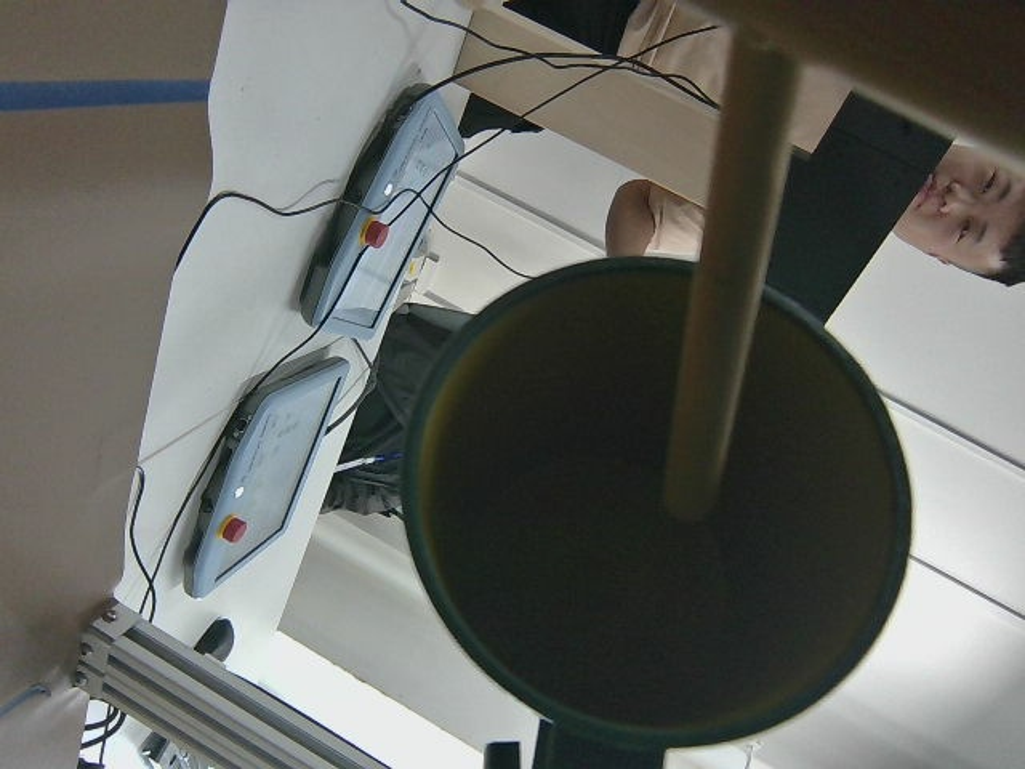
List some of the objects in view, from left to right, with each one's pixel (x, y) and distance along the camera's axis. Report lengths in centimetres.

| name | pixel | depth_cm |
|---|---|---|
| wooden stick | [753, 148] | 9.0 |
| black monitor | [841, 201] | 84.7 |

